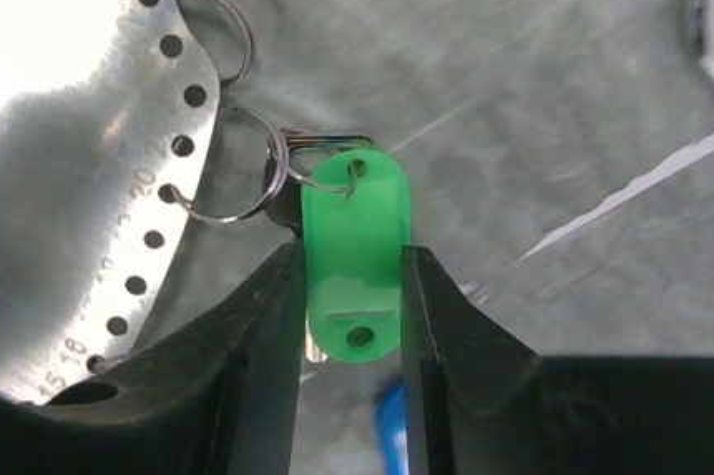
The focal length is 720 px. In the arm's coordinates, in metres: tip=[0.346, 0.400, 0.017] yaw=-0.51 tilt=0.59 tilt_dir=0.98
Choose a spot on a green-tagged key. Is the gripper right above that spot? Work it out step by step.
Green-tagged key: at (357, 206)
Where the gripper would land: (355, 261)
Gap right in the image ≈ 0.000 m
Gap up in the image ≈ 0.015 m
Image right, in the arm's axes = (cos(yaw), sin(yaw)) = (cos(-0.51), sin(-0.51)) = (0.873, -0.488)
Image up, in the arm's axes = (-sin(yaw), cos(yaw)) = (0.488, 0.873)
Move = gap right × image right + gap up × image up = 0.000 × (0.873, -0.488) + 0.015 × (0.488, 0.873) = (0.007, 0.013) m
New position = tip + move = (0.346, 0.400) + (0.007, 0.013) = (0.353, 0.413) m
Distance to move = √(0.007² + 0.013²) = 0.015 m
Lined up (within 0.02 m)? 0.015 < 0.02, so yes
